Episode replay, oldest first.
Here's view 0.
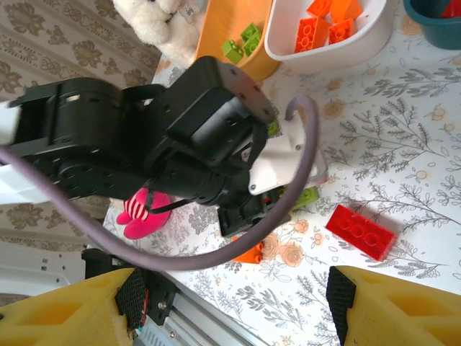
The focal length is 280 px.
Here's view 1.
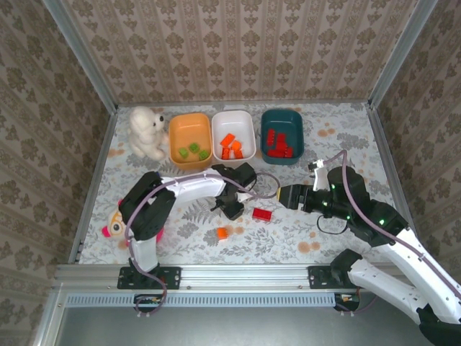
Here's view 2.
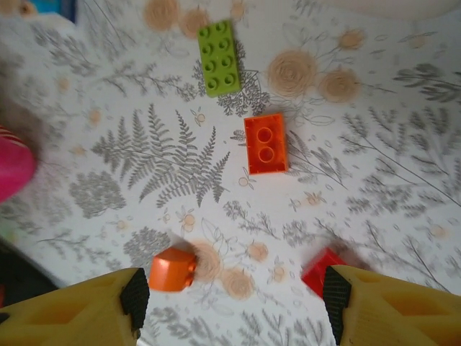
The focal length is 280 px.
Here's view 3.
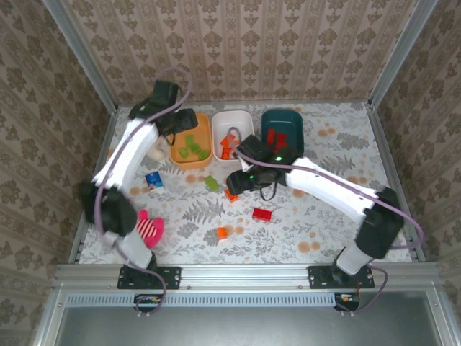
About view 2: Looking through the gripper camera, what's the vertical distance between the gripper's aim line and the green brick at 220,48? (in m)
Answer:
Estimate: 0.066 m up.
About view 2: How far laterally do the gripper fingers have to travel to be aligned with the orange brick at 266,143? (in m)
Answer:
0.027 m right.
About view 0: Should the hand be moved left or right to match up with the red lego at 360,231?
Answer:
My answer: right.
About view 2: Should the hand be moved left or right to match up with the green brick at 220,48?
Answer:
Left, no doubt.
